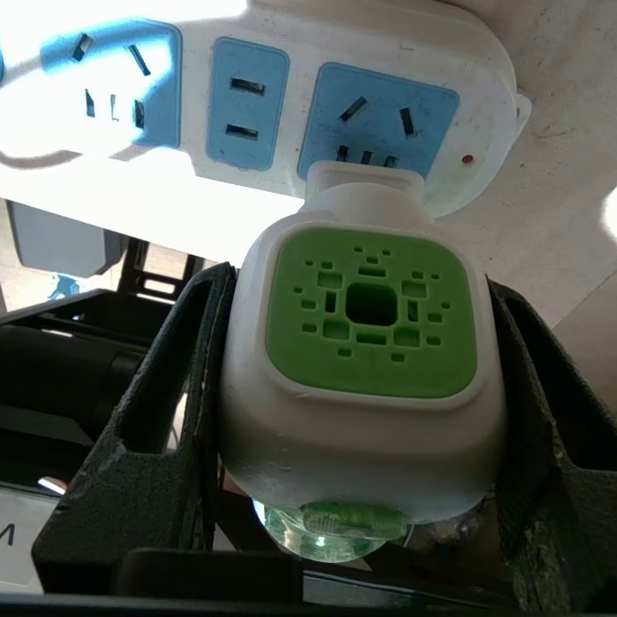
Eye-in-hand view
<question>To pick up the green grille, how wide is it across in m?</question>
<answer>0.038 m</answer>
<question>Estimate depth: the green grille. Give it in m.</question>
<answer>0.110 m</answer>
